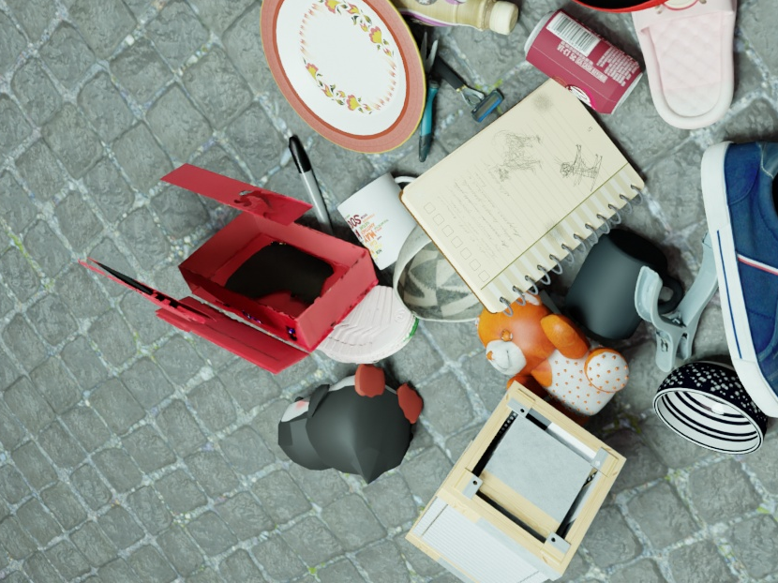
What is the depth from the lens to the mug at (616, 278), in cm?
94.0
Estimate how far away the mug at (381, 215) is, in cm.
101.8
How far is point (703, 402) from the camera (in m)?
0.91
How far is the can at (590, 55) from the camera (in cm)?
88.4
